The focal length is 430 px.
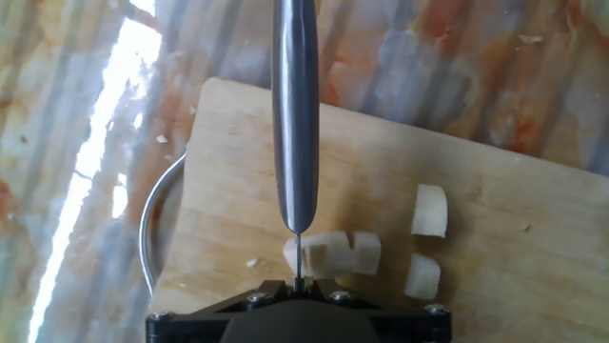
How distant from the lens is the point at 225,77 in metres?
0.326

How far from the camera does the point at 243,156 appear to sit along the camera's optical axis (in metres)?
0.311

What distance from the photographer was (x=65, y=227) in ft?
1.156

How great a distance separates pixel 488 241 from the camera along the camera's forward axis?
0.291 m

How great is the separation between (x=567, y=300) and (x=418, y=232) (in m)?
0.114

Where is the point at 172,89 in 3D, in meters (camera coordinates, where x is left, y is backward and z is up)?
(0.104, -0.332, 0.061)

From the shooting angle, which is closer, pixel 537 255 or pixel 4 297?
pixel 537 255

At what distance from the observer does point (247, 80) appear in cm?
32.4

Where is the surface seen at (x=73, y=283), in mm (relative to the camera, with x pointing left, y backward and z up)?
(192, -355, -95)

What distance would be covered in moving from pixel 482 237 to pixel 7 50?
0.394 metres

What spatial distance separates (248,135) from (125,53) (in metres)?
0.122

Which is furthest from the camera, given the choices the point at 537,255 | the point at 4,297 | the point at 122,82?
the point at 4,297

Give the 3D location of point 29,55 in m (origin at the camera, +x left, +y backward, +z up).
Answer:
(0.223, -0.347, 0.090)

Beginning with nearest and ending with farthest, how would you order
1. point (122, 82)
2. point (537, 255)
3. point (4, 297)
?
point (537, 255)
point (122, 82)
point (4, 297)

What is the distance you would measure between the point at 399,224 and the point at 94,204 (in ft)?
0.788

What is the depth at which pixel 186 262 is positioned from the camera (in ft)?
1.060

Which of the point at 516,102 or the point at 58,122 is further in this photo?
the point at 58,122

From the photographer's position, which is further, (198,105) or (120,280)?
(120,280)

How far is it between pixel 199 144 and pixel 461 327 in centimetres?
22.5

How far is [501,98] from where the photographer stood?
30.0 cm

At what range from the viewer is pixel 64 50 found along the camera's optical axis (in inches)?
13.49

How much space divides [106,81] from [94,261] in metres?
0.145

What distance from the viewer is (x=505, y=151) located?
0.944ft
